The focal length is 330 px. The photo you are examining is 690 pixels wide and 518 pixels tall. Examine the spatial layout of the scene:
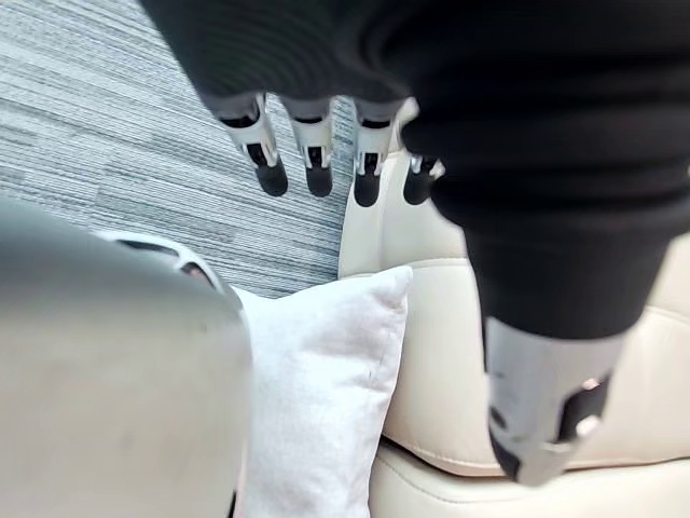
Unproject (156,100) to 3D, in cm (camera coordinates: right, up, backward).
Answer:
(-31.3, 26.8, -52.1)

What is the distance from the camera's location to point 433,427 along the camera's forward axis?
0.342 m

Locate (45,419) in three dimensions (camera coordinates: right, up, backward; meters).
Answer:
(-0.106, -0.052, -0.112)

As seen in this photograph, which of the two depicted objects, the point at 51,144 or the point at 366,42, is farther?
the point at 51,144

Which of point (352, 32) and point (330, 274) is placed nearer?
point (352, 32)

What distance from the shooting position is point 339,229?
2.118 ft

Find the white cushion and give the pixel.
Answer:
[322, 389]

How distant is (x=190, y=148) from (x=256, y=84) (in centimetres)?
54.7

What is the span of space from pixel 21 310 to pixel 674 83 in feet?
0.542

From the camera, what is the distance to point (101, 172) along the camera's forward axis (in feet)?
1.583

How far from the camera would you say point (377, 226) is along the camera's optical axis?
0.521m

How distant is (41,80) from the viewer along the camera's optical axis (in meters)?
0.462

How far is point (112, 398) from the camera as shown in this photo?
0.430 feet

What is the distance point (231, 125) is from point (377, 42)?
0.282ft

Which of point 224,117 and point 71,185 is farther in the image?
point 71,185

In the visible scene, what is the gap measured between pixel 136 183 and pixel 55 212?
108mm

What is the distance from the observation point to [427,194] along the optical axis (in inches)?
6.79

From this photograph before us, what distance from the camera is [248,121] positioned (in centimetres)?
11.9
